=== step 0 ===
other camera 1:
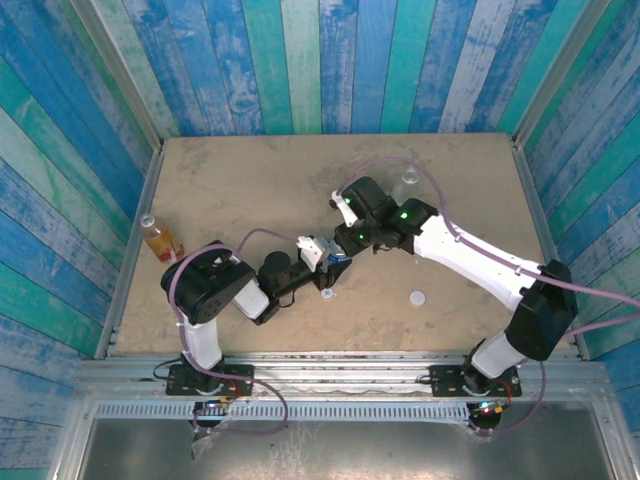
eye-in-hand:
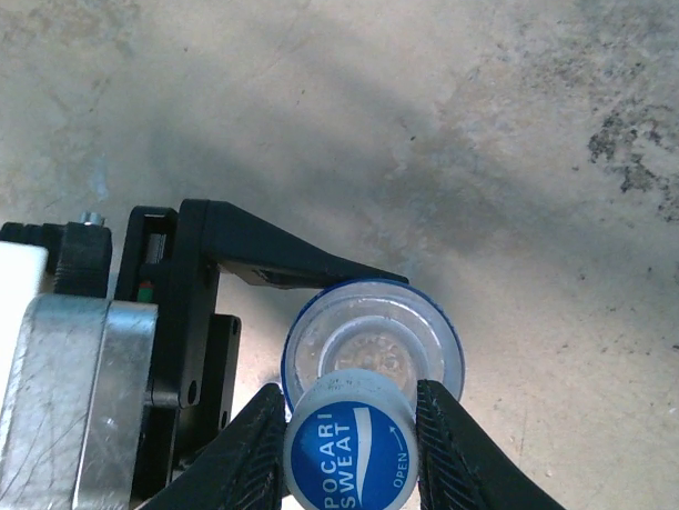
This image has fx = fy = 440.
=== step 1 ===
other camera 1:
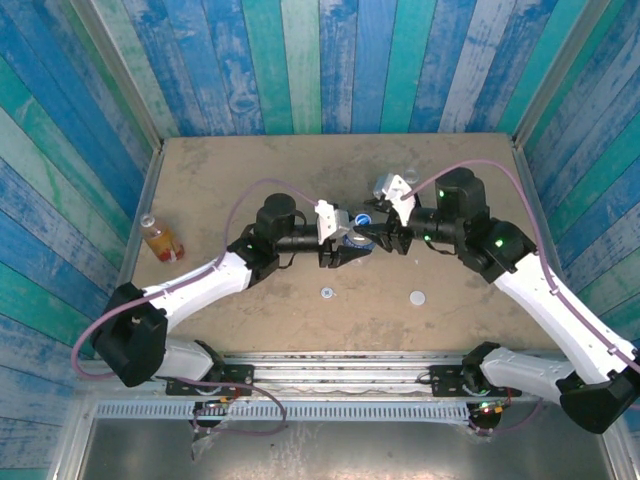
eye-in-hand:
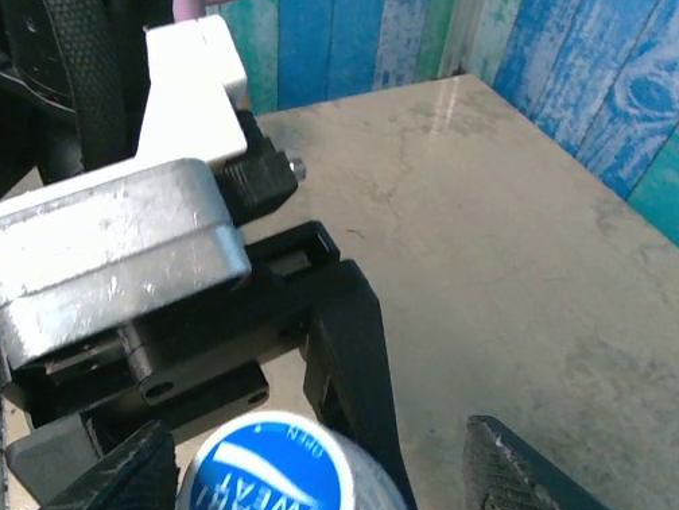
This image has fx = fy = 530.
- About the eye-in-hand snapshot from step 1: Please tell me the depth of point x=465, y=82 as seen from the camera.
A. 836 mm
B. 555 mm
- A
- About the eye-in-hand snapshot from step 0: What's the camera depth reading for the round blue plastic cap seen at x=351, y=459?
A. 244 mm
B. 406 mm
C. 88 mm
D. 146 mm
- C
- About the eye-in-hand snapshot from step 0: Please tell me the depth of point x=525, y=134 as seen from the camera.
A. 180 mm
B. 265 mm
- B
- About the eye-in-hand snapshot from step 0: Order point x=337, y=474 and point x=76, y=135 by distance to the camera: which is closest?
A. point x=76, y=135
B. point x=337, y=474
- B
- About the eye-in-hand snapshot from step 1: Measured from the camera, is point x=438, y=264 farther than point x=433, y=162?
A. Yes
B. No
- B
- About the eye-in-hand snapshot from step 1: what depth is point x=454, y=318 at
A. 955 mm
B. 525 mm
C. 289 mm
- B
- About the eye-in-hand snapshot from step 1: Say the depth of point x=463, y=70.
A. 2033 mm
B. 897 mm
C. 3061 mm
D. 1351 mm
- B
